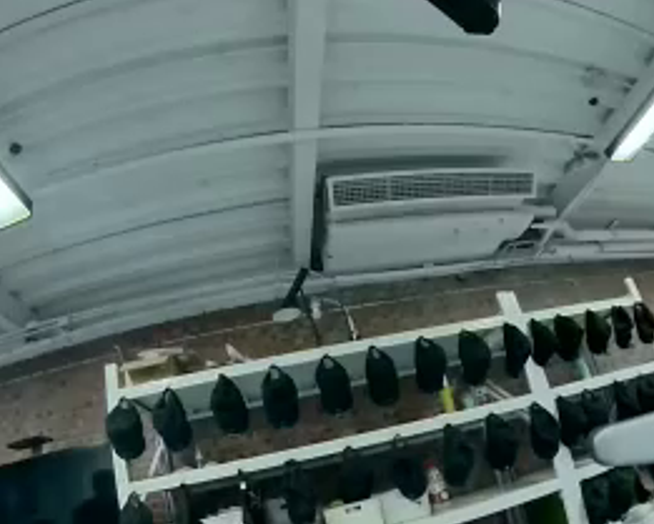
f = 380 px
[request] distance camera the point at (254, 194)
A) 221cm
B) 459cm
C) 106cm
D) 51cm
[reply] A)
[request] What's the distance between the point at (284, 485) and the point at (374, 294)?
A) 683cm
B) 322cm
C) 1448cm
D) 152cm
[reply] D)
[request] What's the distance to the point at (417, 201) from the camera position?
A) 312cm
B) 471cm
C) 207cm
D) 137cm
[reply] C)
[request] Quick one: depth of the point at (284, 485)?
A) 70cm
B) 393cm
C) 222cm
D) 125cm
[reply] D)
[request] Report the depth value at the point at (534, 226).
A) 490cm
B) 982cm
C) 245cm
D) 1968cm
[reply] C)
[request] What's the depth of the point at (136, 229) in this frame?
A) 217cm
B) 127cm
C) 74cm
D) 43cm
[reply] A)
[request] Depth reading at the point at (344, 259)?
A) 478cm
B) 234cm
[reply] B)
[request] What's the camera depth reading for the point at (374, 294)?
A) 537cm
B) 121cm
C) 255cm
D) 57cm
[reply] C)
